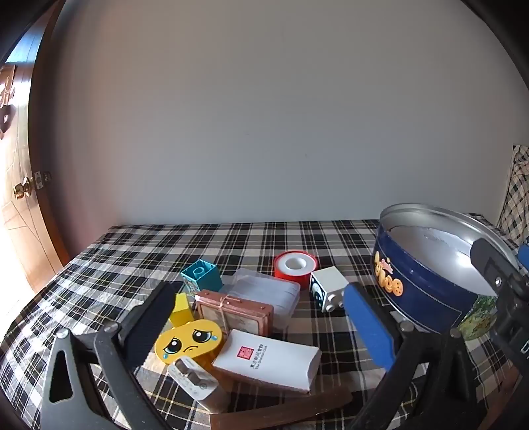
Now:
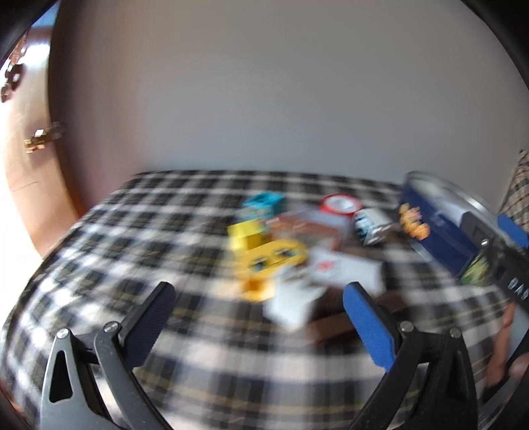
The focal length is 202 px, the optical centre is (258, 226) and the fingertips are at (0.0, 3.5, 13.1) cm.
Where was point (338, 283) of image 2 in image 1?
[251, 377]
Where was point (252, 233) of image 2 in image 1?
[180, 309]
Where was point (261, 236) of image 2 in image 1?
[189, 313]
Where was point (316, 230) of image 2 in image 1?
[245, 308]
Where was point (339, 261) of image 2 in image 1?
[261, 348]
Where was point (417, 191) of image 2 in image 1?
[393, 233]
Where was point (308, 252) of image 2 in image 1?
[228, 337]
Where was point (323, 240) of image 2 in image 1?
[251, 320]
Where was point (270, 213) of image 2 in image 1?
[198, 288]
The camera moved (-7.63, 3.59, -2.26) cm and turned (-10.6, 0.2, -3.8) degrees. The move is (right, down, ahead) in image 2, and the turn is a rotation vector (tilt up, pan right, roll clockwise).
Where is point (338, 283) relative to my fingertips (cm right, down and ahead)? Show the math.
Match in image 1: (251, 377)
Lens distortion: too large to triangulate
Estimated depth ≈ 16.1 cm
Right of the camera ≈ 6.9 cm
Down from the camera ≈ 4.9 cm
Offset = (right, down, depth) - fingertips = (6.9, 4.9, 16.1) - (0.0, 3.5, 13.1) = (6.9, 1.4, 3.0) cm
Between the fingers? no
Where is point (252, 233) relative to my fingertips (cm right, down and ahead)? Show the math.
Match in image 1: (180, 309)
Lens distortion: too large to triangulate
Estimated depth ≈ 21.7 cm
Right of the camera = (x - centre x) · depth / focal length = (252 - 258) · 21.7 / 202 = -0.6 cm
Down from the camera = (y - centre y) · depth / focal length = (233 - 226) · 21.7 / 202 = 0.8 cm
Offset = (right, down, depth) - fingertips = (-0.6, 0.8, 21.7) - (0.0, 3.5, 13.1) = (-0.6, -2.7, 8.6) cm
Between the fingers? no
